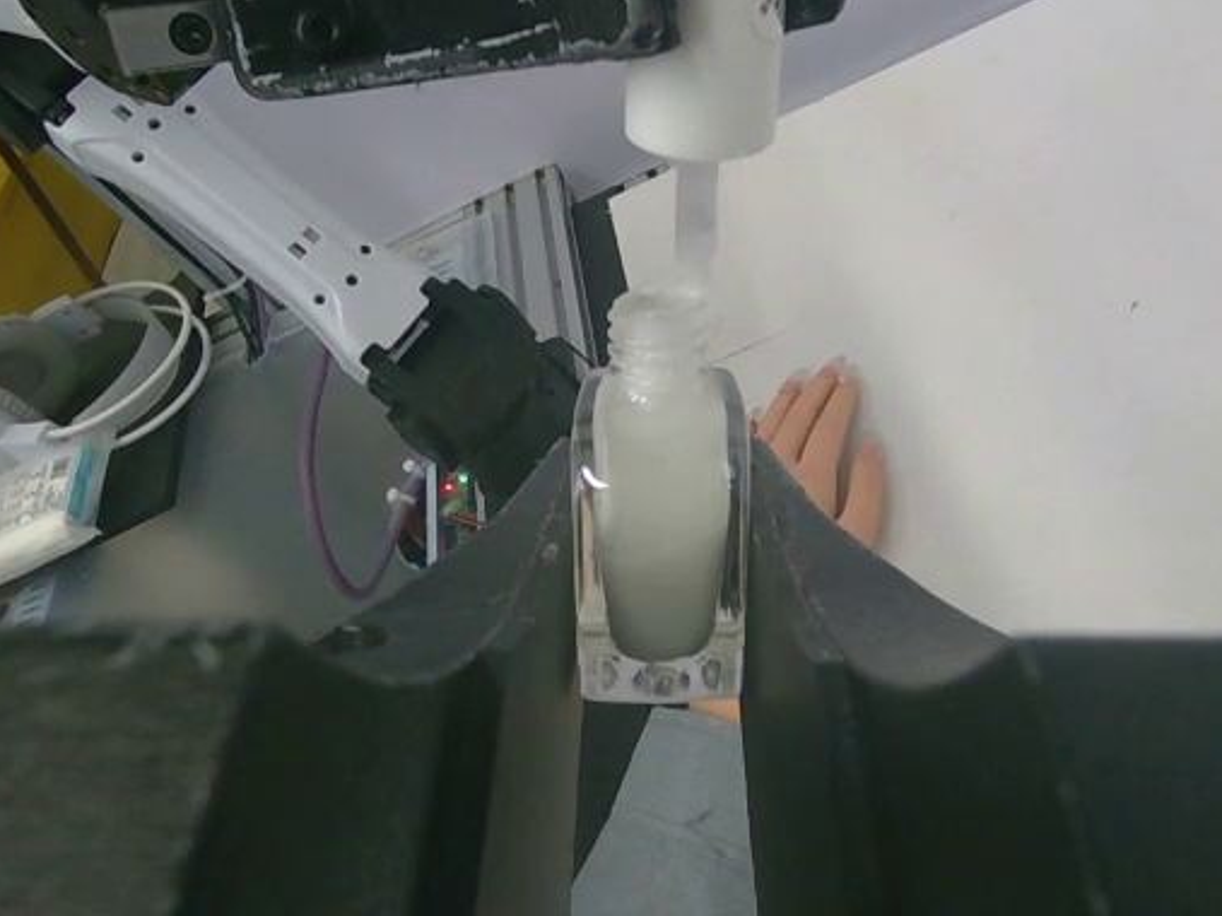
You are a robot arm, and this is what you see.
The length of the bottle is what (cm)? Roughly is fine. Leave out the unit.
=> 5
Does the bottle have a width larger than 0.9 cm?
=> Yes
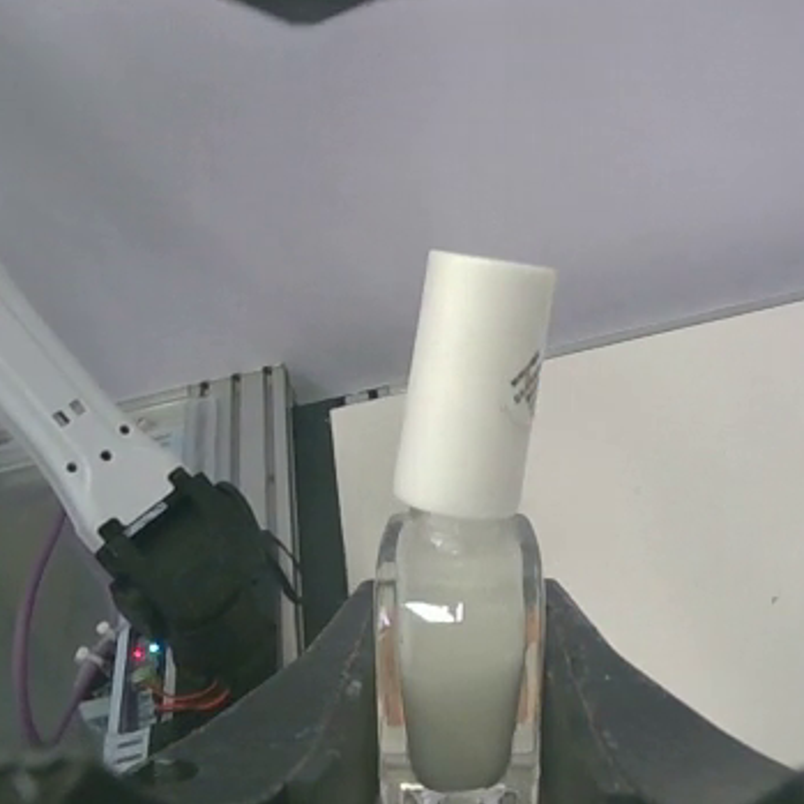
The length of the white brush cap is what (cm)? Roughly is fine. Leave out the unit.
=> 3
